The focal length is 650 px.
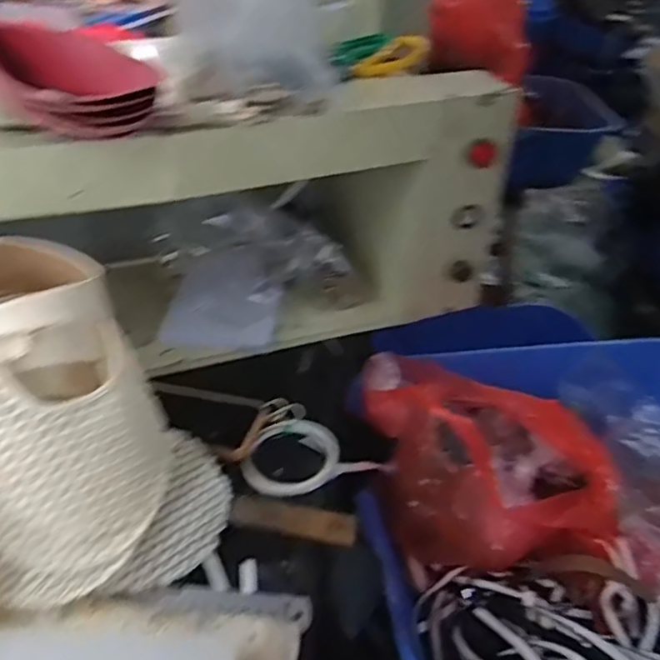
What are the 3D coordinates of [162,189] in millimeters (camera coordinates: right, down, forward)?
(-152, -128, 593)

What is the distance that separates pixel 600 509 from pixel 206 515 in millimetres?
485

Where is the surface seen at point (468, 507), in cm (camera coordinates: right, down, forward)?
(13.9, 17.8, 65.3)

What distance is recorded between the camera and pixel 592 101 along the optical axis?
65.59 inches

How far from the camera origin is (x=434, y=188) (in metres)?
0.725

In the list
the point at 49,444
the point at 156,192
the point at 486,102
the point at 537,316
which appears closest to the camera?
the point at 49,444

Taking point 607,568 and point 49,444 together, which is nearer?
point 49,444

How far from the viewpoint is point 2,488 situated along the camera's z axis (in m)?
0.456

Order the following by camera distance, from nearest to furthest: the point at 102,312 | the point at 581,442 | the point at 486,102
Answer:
1. the point at 102,312
2. the point at 486,102
3. the point at 581,442

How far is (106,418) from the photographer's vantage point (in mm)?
489

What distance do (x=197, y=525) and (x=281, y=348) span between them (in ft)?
0.889

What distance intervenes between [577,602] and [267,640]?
0.403m

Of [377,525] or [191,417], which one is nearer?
[377,525]

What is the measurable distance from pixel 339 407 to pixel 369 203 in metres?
0.241

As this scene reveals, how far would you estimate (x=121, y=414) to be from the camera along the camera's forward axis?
1.646ft

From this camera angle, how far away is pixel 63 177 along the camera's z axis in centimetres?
56.8

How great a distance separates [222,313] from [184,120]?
10.35 inches

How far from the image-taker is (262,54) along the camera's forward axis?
612 millimetres

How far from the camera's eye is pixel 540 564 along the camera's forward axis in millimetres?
719

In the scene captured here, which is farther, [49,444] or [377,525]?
[377,525]

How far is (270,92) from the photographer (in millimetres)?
583

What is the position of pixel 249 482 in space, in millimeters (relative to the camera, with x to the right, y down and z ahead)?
(-74, 140, 598)

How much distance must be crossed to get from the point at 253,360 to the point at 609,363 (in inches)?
20.00
